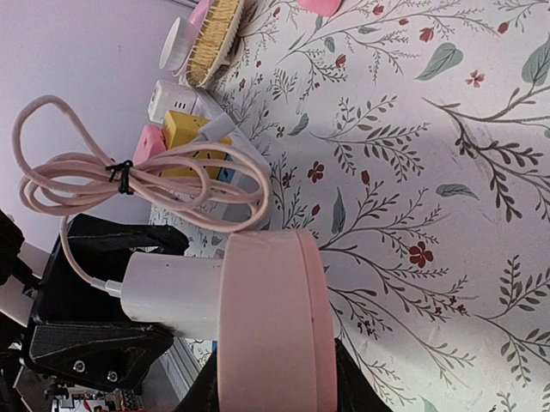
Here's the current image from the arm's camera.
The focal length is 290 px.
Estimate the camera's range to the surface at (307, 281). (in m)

Approx. 0.078 meters.

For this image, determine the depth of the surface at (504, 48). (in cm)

Approx. 10.8 centimeters.

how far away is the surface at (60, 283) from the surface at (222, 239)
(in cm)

Approx. 21.4 centimeters.

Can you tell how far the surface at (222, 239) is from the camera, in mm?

Approx. 337 millimeters.

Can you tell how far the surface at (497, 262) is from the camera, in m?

Approx. 0.109 meters.

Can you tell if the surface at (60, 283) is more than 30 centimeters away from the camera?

No.

